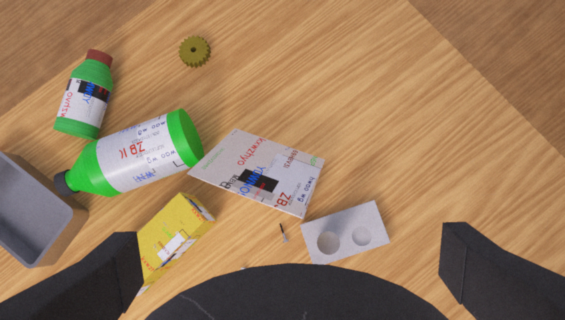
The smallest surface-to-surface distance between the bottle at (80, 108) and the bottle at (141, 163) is 1.5 cm.
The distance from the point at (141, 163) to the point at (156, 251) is 9.7 cm.
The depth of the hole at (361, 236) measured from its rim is 0.5 cm.
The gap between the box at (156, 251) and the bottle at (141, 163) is 2.7 cm.
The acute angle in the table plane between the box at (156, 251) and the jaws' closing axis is 43°.
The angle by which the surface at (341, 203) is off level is 0°.
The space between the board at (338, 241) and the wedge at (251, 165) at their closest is 0.5 cm.
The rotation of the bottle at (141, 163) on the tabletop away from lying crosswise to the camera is 20°.
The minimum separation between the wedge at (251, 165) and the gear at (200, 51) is 9.7 cm.
